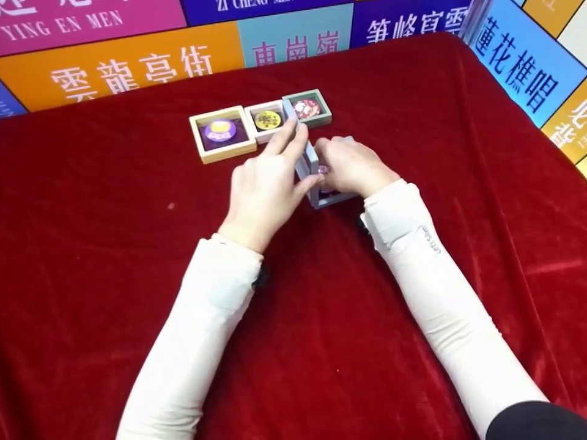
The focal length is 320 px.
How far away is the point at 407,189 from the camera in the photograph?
371 mm

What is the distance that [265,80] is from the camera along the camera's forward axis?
63.3 centimetres

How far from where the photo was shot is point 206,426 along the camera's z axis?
0.357 metres

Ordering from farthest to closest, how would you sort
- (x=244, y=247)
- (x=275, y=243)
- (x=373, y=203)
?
(x=275, y=243) > (x=373, y=203) > (x=244, y=247)

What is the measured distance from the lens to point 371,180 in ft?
1.238

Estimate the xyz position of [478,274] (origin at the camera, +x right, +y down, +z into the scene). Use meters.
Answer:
(0.257, 0.075, 0.426)

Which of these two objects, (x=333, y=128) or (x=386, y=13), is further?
(x=386, y=13)

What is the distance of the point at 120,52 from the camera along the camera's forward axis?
0.585 metres

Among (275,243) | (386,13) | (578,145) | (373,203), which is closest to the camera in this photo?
(373,203)

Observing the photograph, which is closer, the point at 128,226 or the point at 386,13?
the point at 128,226

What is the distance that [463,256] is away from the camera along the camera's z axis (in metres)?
0.440

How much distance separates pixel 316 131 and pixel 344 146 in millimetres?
159

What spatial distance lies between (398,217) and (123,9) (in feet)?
1.743

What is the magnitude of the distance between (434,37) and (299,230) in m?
0.562

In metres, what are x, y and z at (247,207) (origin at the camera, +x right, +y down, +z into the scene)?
(-0.049, -0.013, 0.348)

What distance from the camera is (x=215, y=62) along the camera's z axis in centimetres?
64.1

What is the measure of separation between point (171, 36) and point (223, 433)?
0.607 m

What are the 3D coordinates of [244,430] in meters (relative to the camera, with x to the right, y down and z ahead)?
(-0.053, 0.226, 0.349)

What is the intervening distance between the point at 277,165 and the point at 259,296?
173 millimetres

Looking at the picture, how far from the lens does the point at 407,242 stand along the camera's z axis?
14.14 inches

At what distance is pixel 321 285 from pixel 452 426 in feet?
0.713

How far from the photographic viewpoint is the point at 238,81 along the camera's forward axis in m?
0.634
